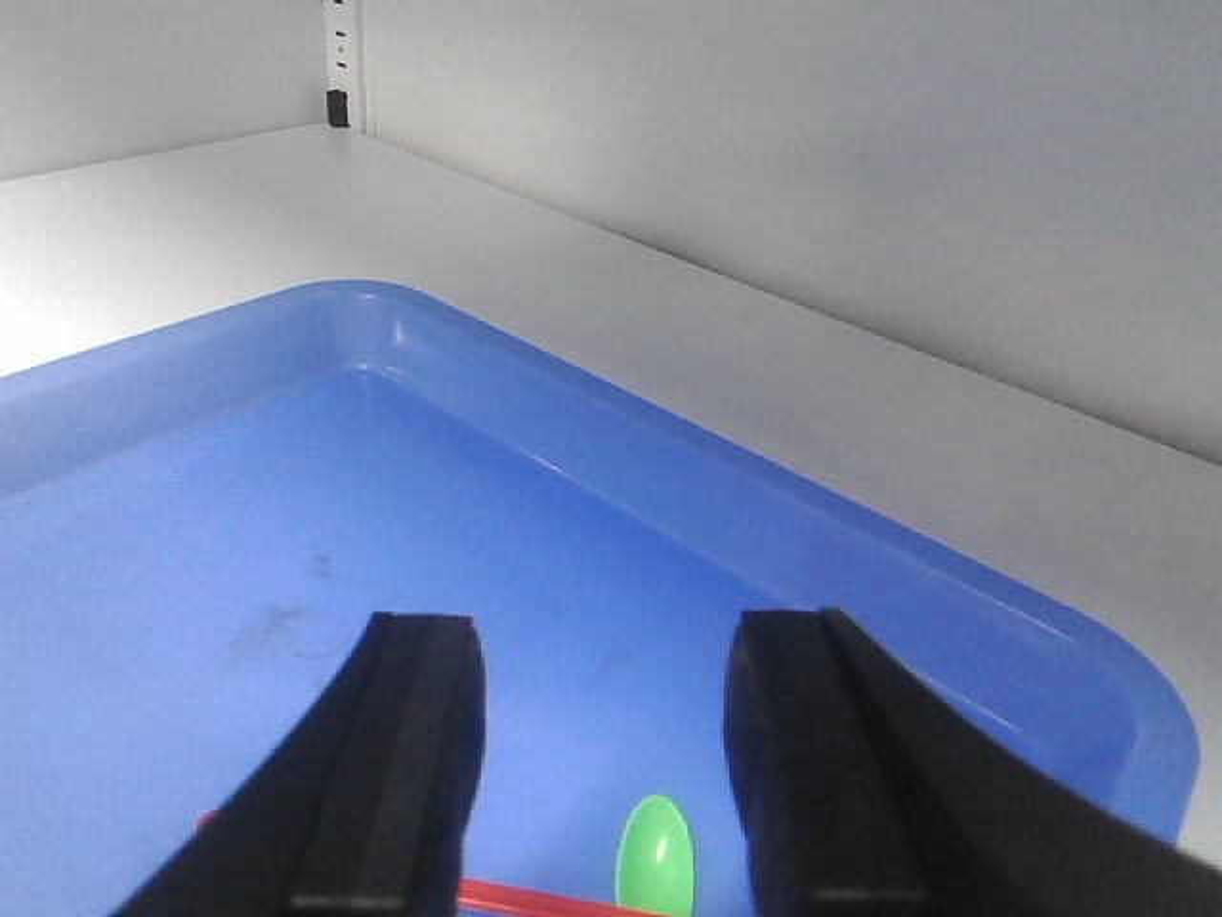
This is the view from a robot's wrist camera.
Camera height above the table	19.9 cm
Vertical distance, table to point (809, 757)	12.5 cm
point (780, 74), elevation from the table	10.2 cm
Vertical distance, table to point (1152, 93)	12.9 cm
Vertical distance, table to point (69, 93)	3.9 cm
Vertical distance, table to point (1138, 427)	0.0 cm
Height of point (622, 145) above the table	4.5 cm
